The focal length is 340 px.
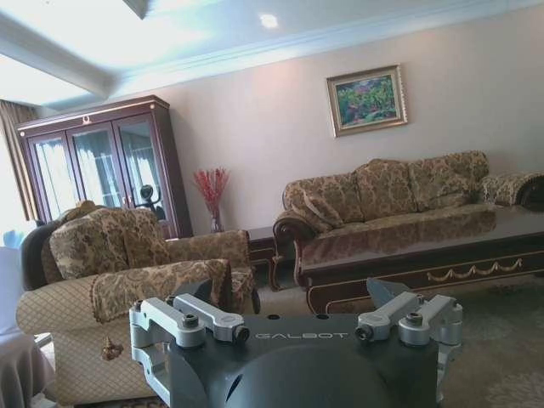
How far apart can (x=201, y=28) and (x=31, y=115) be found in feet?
7.352

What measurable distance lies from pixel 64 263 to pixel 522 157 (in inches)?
162.57

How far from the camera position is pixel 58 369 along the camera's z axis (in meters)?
1.611

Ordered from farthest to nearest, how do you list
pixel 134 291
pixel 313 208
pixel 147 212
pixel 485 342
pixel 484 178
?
1. pixel 484 178
2. pixel 313 208
3. pixel 147 212
4. pixel 485 342
5. pixel 134 291

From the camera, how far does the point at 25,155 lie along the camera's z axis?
3.459m

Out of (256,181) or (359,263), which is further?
(256,181)

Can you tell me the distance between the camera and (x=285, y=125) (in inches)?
144.50

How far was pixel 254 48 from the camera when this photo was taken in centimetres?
359.5

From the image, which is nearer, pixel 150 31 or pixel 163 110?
pixel 150 31

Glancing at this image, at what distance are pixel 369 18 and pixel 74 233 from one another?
3422mm

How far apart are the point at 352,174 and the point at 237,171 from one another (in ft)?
4.103

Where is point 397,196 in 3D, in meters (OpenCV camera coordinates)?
(1.228, -0.120, 3.320)

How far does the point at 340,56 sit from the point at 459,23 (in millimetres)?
1256

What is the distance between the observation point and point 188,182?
3797 millimetres

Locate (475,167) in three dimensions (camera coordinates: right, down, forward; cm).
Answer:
(196.3, -39.9, 323.3)

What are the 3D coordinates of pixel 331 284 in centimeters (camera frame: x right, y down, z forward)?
(29.4, 38.1, 169.0)

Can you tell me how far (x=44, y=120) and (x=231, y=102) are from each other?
192.1 centimetres

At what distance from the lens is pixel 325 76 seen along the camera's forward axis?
3.595 m

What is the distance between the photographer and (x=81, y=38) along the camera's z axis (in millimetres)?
2915

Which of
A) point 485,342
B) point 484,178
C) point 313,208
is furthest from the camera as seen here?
point 484,178

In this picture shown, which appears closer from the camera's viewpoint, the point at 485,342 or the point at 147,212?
the point at 485,342

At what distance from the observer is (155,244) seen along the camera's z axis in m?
2.077

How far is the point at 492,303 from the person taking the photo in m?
2.026
